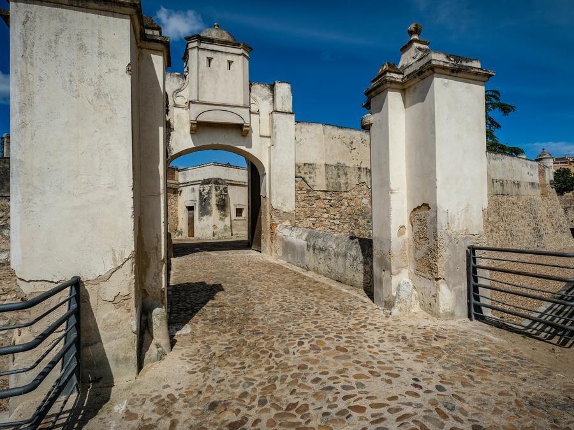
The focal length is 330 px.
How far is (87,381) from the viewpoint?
3.02 metres

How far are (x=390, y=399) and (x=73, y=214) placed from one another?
10.3 ft

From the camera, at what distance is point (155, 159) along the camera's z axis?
386cm

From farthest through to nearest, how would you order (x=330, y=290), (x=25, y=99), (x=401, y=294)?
1. (x=330, y=290)
2. (x=401, y=294)
3. (x=25, y=99)

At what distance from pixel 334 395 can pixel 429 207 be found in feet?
9.24

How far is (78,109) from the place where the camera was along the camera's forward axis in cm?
301

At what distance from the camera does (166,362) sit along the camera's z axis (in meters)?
3.43

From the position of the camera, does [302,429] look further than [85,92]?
No

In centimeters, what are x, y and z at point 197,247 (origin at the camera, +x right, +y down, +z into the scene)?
(-358, 132, 1330)

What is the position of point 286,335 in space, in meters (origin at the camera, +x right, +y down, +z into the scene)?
(-0.01, 1.46, 3.95)

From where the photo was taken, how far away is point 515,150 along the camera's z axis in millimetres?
22827

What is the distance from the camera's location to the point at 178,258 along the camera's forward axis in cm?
1028

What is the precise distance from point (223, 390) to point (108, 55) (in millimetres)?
3226

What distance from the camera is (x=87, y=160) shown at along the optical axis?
3.02 meters

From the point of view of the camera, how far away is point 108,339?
3.09 meters

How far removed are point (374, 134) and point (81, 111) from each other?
3.87m

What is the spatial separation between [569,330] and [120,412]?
455cm

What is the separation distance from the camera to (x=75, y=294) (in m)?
2.87

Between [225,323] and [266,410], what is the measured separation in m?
1.99

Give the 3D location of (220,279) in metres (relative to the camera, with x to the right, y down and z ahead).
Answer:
(-1.41, 1.41, 7.11)

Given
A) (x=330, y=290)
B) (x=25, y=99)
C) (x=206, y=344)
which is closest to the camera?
(x=25, y=99)

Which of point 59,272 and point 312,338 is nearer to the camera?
point 59,272

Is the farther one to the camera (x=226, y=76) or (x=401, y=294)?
(x=226, y=76)
